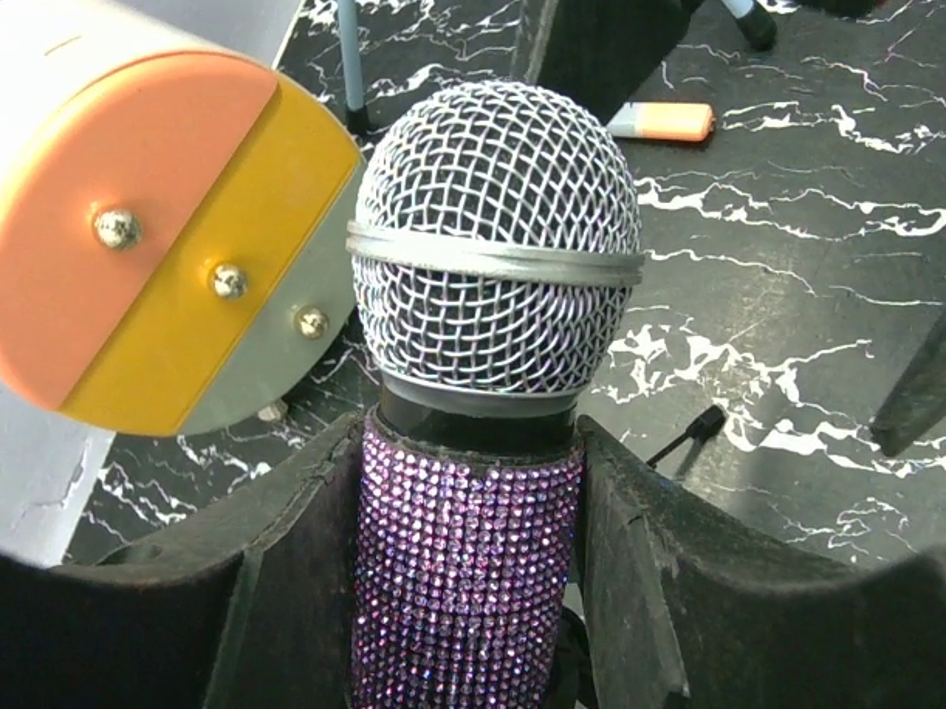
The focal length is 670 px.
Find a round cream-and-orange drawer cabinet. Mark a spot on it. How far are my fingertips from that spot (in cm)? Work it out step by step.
Where the fingertips would meet: pixel (467, 423), depth ~ 14.9 cm
Round cream-and-orange drawer cabinet: pixel (130, 229), depth ~ 32.1 cm
Ahead = object depth - fingertip depth = 32.1 - 14.9 = 17.2 cm
Right of the fingertips ~ -16.6 cm
Down from the fingertips ~ -7.3 cm
Straight-line distance = sqrt(ahead**2 + right**2 + down**2) = sqrt(17.2**2 + (-16.6)**2 + (-7.3)**2) = 25.0 cm
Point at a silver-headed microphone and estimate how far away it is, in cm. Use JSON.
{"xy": [497, 262], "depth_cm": 10.0}
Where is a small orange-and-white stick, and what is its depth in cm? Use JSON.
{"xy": [661, 118], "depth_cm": 43.2}
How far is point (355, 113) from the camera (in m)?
0.547
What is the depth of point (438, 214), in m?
0.102
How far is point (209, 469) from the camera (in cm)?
53.1
